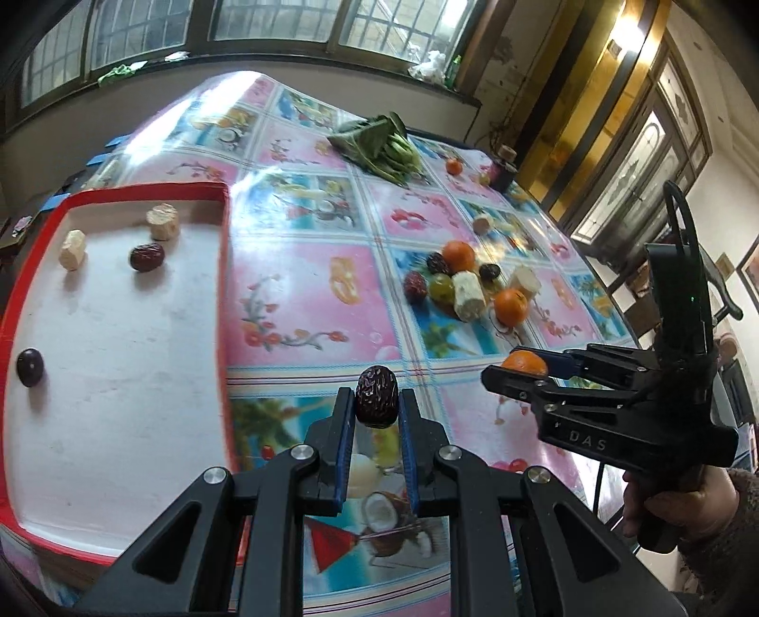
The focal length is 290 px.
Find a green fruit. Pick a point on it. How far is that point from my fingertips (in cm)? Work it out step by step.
Where the fingertips would meet: pixel (375, 396), depth ≈ 13.1 cm
Green fruit: pixel (441, 285), depth ≈ 24.7 cm
Ahead = object depth - fingertip depth = 24.7 - 13.1 = 11.6 cm
Right of the fingertips ≈ 5.6 cm
Down from the fingertips ≈ -6.5 cm
Distance = √(ahead² + right² + down²) = √(11.6² + 5.6² + (-6.5)²) = 14.4 cm
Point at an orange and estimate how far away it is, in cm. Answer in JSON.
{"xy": [457, 253], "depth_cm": 27.1}
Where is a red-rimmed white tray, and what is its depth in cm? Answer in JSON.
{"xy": [159, 378], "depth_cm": 14.3}
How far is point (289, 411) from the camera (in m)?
0.17
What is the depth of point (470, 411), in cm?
20.0
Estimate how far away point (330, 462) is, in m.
0.07
